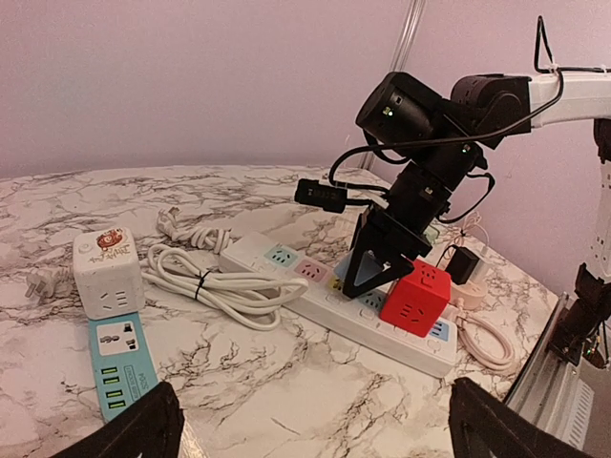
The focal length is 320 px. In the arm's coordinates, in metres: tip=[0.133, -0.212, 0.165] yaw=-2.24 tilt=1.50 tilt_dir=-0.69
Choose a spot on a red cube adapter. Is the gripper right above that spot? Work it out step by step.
Red cube adapter: at (418, 298)
Spot straight below the gripper: below the image
Offset right in the image ≈ 0.137 m
Offset up in the image ≈ 0.193 m
Image right, in the arm's axes = (cos(yaw), sin(yaw)) = (cos(-2.24), sin(-2.24)) = (-0.620, -0.784)
Image up, in the arm's axes = (-sin(yaw), cos(yaw)) = (0.784, -0.620)
Move = offset right × image right + offset up × image up = 0.137 × (-0.620, -0.784) + 0.193 × (0.784, -0.620) = (0.066, -0.227) m
Goal = tip + move = (0.133, -0.212) + (0.066, -0.227) = (0.199, -0.439) m
Distance to move = √(0.066² + (-0.227)²) = 0.236 m
Lined up (within 0.02 m)? 0.236 ≥ 0.02, so no
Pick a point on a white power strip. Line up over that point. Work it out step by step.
White power strip: at (353, 319)
Spot straight below the gripper: below the image
Offset right in the image ≈ 0.081 m
Offset up in the image ≈ 0.197 m
Image right, in the arm's axes = (cos(yaw), sin(yaw)) = (cos(-2.24), sin(-2.24)) = (-0.620, -0.784)
Image up, in the arm's axes = (-sin(yaw), cos(yaw)) = (0.784, -0.620)
Move = offset right × image right + offset up × image up = 0.081 × (-0.620, -0.784) + 0.197 × (0.784, -0.620) = (0.104, -0.186) m
Goal = tip + move = (0.133, -0.212) + (0.104, -0.186) = (0.237, -0.398) m
Distance to move = √(0.104² + (-0.186)²) = 0.213 m
Lined up to begin with (within 0.02 m)? 0.213 ≥ 0.02, so no
